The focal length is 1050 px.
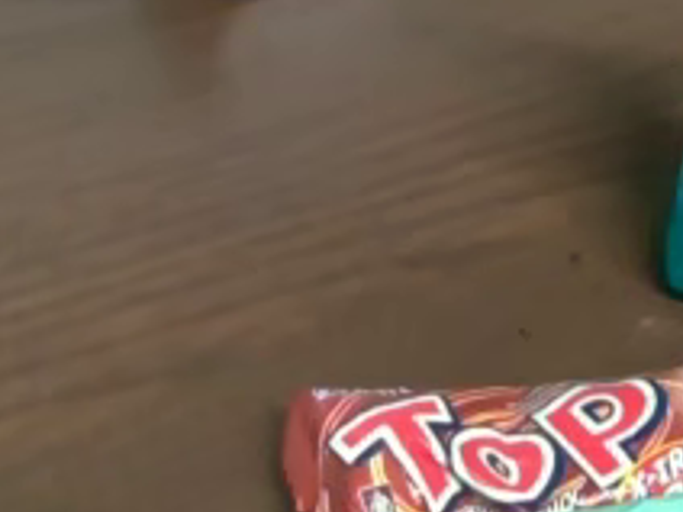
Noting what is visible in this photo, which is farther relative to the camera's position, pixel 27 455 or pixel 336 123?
pixel 336 123

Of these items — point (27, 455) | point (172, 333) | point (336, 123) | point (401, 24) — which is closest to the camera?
point (27, 455)

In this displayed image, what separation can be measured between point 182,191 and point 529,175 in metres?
0.120

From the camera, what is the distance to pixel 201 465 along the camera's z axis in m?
0.283

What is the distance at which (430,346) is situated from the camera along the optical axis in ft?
1.016

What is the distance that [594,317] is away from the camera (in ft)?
1.030

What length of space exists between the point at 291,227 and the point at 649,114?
0.143 meters

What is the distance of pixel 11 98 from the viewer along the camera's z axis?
41.9 cm

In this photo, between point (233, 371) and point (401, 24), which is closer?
point (233, 371)

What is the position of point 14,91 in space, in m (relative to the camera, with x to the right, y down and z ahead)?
(-0.121, -0.061, 0.421)

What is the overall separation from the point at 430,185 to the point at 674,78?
4.61 inches

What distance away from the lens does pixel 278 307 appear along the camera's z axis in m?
0.326

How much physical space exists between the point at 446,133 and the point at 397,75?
41 millimetres

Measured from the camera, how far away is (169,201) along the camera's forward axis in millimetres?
368

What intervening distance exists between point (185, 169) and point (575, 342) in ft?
0.503

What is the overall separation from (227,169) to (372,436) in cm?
15.1

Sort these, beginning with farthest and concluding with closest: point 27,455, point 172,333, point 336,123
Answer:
point 336,123, point 172,333, point 27,455

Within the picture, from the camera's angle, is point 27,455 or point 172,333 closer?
point 27,455

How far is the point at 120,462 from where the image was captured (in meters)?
0.286

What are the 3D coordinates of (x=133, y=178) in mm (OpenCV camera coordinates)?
(-70, -26, 378)

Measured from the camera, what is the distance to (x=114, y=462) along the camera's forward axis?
0.287 metres

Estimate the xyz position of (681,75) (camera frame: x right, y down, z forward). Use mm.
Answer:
(134, -71, 406)

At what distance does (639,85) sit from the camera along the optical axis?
1.326ft
